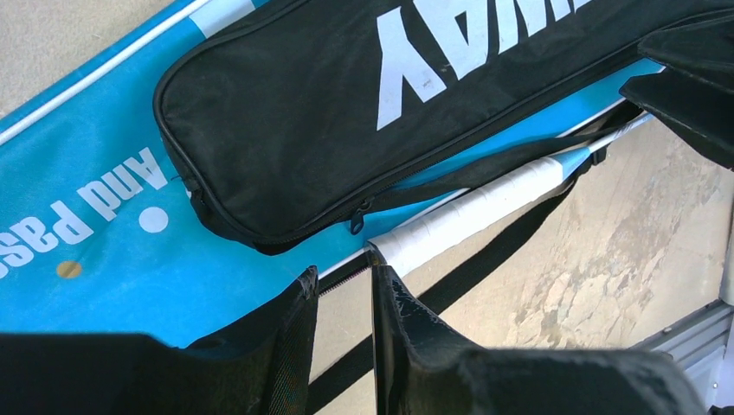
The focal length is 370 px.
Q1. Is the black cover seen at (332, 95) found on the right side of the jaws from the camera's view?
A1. no

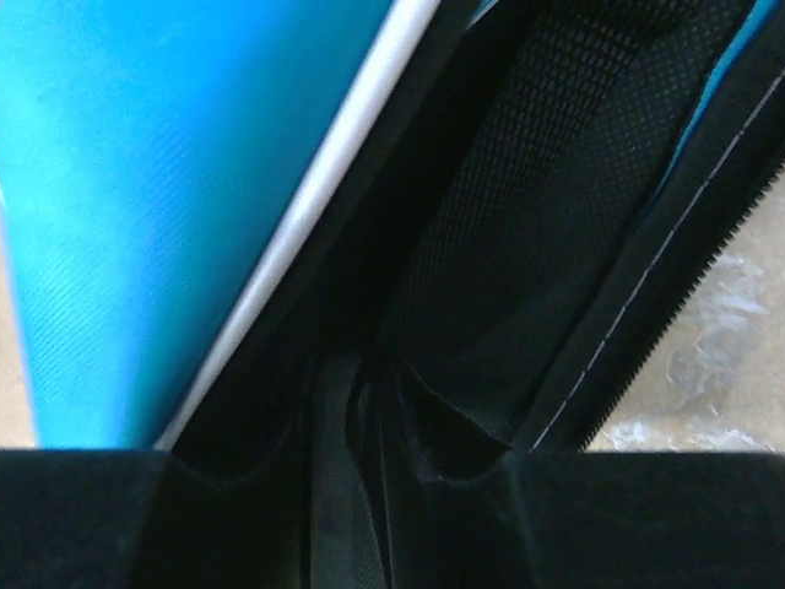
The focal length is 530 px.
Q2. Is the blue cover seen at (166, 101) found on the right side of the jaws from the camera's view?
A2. no

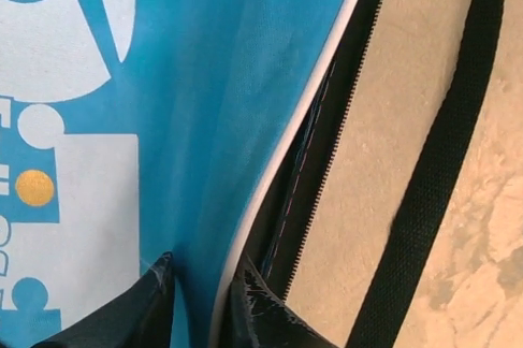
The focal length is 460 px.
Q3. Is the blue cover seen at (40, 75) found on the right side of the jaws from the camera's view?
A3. no

